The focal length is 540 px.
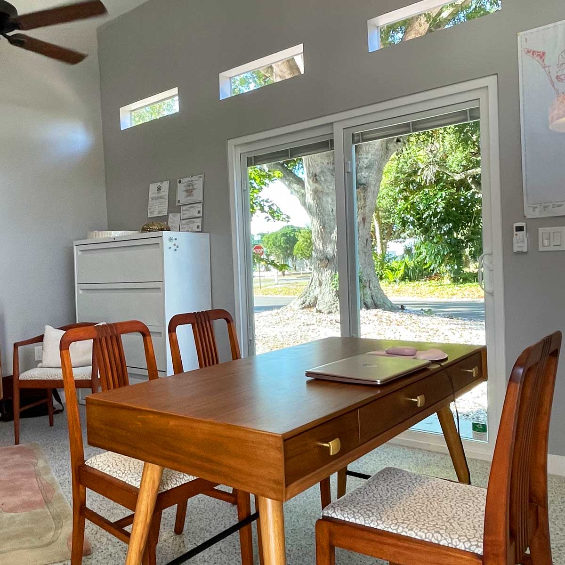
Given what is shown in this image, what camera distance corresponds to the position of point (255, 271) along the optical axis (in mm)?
3990

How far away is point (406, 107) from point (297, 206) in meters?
1.00

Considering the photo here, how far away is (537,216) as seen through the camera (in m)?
2.70

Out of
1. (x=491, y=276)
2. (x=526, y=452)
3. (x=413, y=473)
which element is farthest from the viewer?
(x=491, y=276)

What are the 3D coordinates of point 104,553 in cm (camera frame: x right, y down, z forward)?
(-69, 105, 208)

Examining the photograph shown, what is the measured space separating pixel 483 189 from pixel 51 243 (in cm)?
350

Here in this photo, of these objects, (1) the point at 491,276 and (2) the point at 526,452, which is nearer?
(2) the point at 526,452

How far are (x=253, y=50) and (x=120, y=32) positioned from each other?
1629 millimetres

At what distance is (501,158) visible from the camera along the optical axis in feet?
9.26

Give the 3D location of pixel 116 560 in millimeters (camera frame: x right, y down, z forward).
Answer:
(-628, 1047, 2033)

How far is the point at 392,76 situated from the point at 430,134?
407 millimetres

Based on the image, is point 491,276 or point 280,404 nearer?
point 280,404

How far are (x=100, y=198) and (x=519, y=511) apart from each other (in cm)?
454

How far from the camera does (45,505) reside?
2545 millimetres

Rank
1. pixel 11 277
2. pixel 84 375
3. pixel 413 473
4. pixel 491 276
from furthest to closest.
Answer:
pixel 11 277
pixel 84 375
pixel 491 276
pixel 413 473

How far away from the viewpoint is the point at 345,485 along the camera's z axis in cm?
230

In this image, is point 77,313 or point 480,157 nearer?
point 480,157

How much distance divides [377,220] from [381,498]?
2218 mm

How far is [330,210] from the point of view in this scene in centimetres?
358

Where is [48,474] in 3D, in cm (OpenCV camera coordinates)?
(-128, 105, 295)

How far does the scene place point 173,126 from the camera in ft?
14.3

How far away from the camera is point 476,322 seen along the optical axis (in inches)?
119

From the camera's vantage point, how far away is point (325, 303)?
3.63 m
